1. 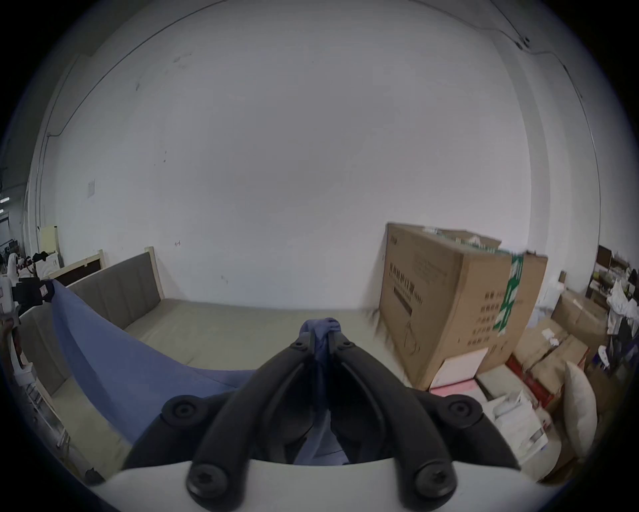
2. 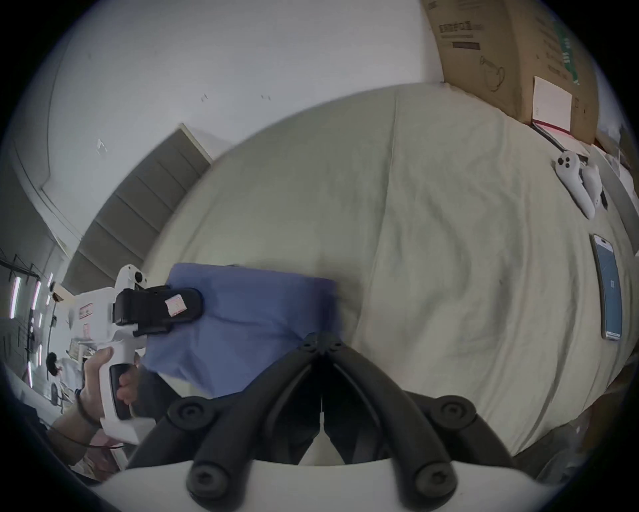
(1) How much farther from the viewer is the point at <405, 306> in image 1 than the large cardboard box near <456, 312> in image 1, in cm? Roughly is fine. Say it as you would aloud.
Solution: twenty-nine centimetres
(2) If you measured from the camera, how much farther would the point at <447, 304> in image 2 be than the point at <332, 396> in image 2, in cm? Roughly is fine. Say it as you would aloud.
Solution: six centimetres
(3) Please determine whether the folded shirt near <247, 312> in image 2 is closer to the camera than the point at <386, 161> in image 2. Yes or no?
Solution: yes
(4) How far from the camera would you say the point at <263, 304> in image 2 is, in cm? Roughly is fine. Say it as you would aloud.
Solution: sixteen centimetres
